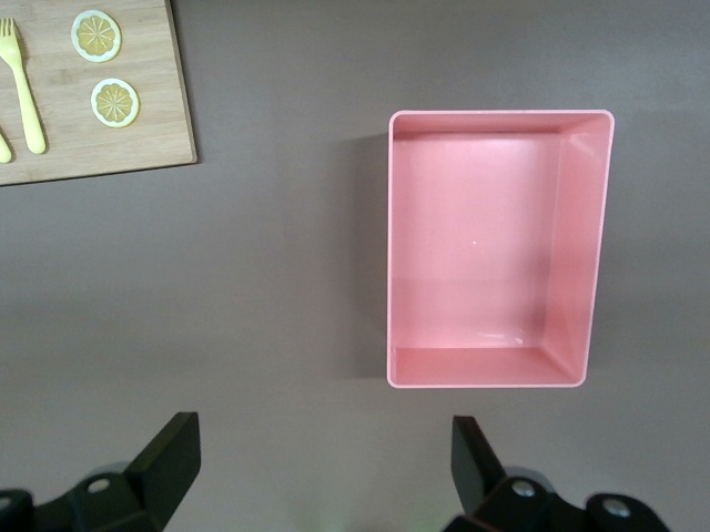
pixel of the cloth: Not in the image
can see the bin: Yes
